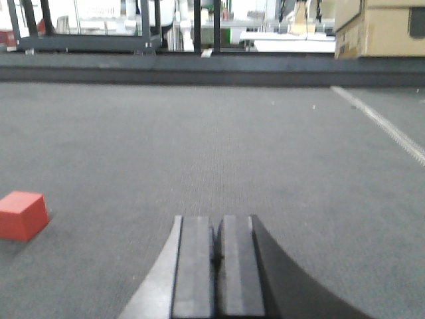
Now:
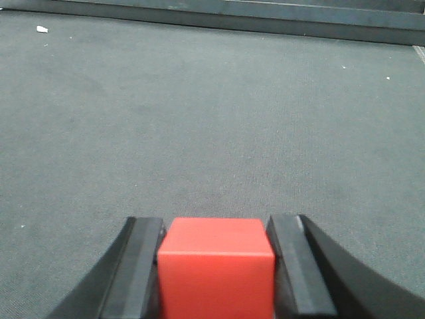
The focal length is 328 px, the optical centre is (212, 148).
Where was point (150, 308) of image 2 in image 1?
on the gripper
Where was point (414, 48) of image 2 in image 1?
[331, 88]
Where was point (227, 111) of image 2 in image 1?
[162, 140]
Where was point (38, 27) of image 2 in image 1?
out of view
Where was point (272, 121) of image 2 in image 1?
[210, 143]
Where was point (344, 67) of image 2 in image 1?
[273, 103]
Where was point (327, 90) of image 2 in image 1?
[260, 118]
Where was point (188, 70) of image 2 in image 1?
[121, 112]
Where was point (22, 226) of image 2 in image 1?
out of view
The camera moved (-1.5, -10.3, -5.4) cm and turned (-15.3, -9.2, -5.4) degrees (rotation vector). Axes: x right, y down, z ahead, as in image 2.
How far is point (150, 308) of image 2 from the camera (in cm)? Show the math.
In image 1: it moves with the camera, so can't triangulate
Estimated depth ≈ 7.4 cm
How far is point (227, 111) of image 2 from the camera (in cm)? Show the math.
In image 1: (162, 140)
Lens distortion: small
With the camera's turn undone = (162, 140) rotated by (15.3, 9.2, 5.4) degrees = (220, 48)
Disparity in y = 48 - 111 = -63 px
Pixels from centre = 48 - 148 = -100 px
Depth = (focal length * move down - pixels from centre * move ahead) / disparity = (328 * (-10.3) - (-100) * (-5.4)) / (-63) = (-3378.4 - 540) / (-63) = -3918.4 / (-63) = 62.2 cm
